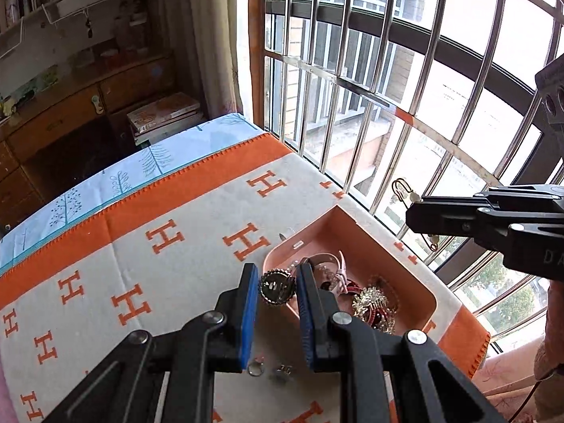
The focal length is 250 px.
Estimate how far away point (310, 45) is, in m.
0.60
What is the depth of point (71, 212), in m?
0.34
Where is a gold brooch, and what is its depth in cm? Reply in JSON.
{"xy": [370, 299], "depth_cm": 23.9}
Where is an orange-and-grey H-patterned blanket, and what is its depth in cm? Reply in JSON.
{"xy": [178, 243], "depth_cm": 31.5}
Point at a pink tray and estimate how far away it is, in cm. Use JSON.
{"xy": [426, 291], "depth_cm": 22.5}
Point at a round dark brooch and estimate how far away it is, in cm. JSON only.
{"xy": [276, 287], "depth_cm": 11.9}
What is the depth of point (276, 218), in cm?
34.4
